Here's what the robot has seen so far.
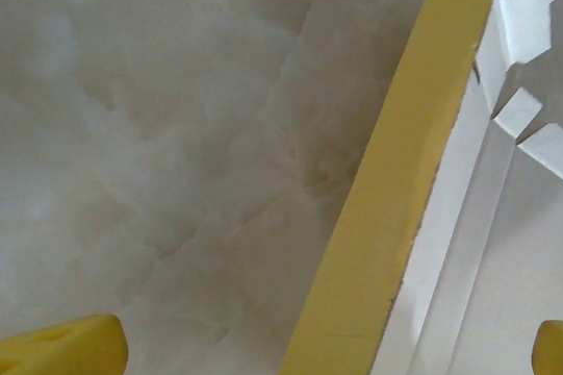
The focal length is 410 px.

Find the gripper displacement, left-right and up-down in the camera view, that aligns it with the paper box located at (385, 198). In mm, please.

18 mm right, 13 mm up

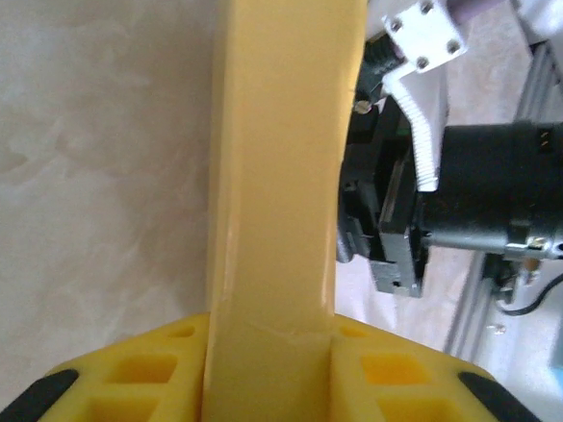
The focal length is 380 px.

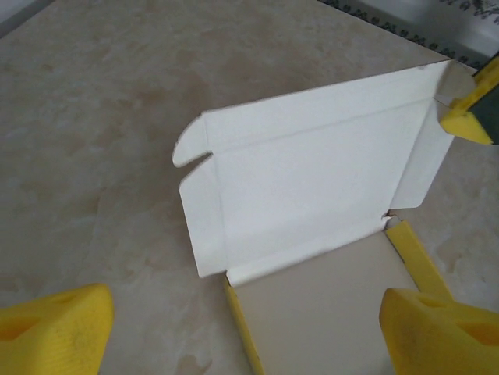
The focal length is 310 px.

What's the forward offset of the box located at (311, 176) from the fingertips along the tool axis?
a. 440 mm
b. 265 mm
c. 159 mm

c

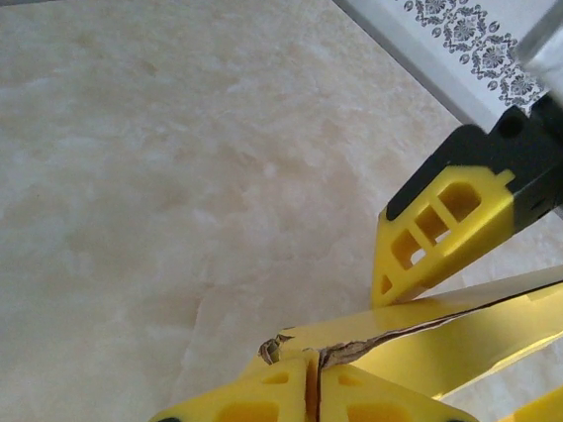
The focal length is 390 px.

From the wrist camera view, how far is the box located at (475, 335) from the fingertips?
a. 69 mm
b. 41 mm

a

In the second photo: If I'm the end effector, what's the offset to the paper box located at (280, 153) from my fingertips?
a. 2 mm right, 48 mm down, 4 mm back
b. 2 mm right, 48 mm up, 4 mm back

b

